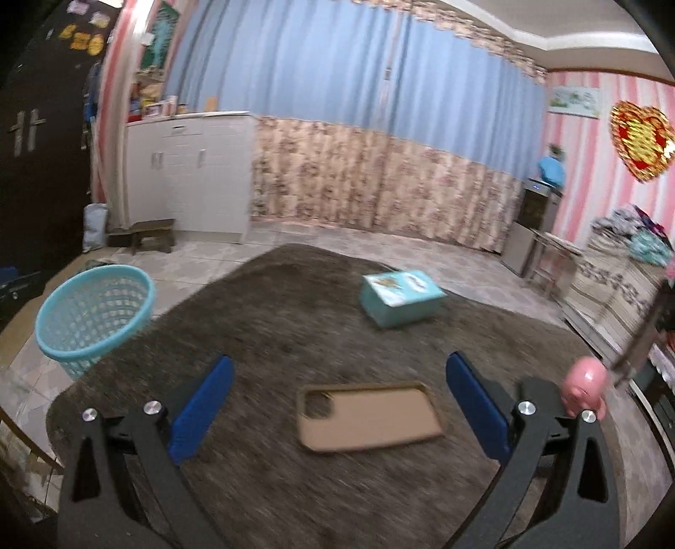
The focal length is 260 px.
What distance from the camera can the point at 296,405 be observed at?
23.6 cm

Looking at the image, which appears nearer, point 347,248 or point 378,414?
point 378,414

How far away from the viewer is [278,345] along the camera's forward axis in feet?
1.001

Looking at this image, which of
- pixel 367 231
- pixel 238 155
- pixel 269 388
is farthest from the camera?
pixel 367 231

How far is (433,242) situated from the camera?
100.64 inches

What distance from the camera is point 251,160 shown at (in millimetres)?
1589

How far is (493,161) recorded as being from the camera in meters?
2.152

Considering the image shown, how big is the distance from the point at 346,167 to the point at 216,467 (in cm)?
230.5

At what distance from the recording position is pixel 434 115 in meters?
1.954

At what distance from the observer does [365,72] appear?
1727 mm

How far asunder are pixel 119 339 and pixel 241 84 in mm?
2189

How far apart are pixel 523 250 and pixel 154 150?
3.369 metres

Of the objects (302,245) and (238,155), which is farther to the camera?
(238,155)

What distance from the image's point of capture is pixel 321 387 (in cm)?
25.4

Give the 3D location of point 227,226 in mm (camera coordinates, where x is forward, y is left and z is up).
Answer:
(1695, 780, 363)

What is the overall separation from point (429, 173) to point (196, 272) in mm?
2149

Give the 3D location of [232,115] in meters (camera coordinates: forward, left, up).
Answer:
(1.306, 0.665, 1.025)
